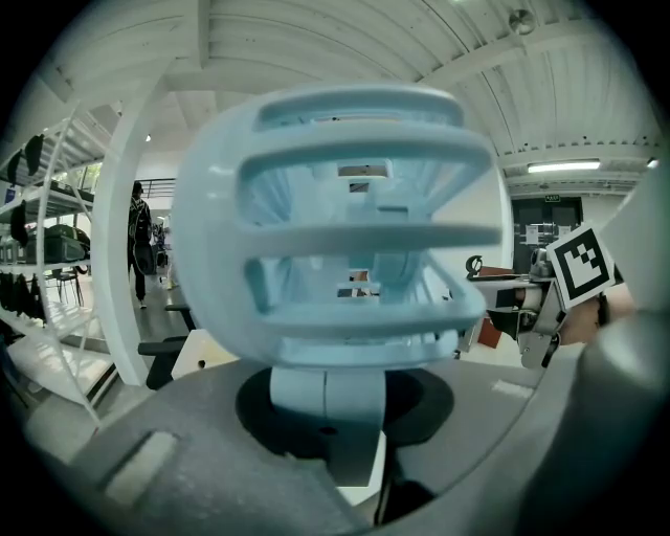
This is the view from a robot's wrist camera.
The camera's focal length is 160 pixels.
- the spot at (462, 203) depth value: 1.88 metres
